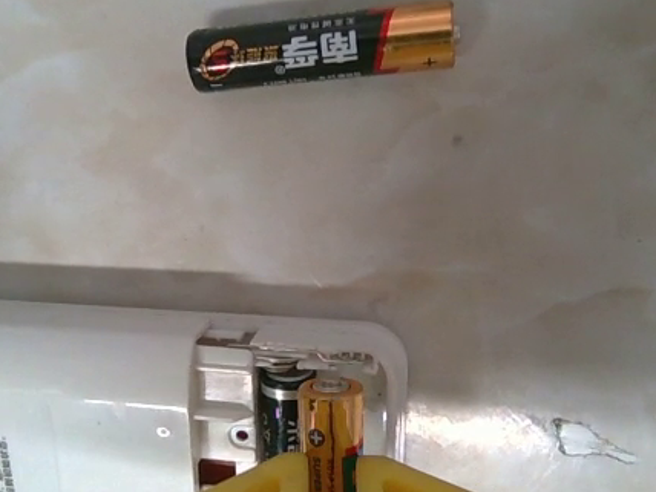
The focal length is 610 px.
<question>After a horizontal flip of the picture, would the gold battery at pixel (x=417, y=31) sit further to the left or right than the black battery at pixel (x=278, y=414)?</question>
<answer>Left</answer>
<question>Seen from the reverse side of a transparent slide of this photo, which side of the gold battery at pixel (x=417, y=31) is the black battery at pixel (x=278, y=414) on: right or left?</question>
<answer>Right</answer>
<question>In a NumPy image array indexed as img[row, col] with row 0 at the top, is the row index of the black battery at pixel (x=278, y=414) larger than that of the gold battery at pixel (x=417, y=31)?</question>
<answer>Yes</answer>
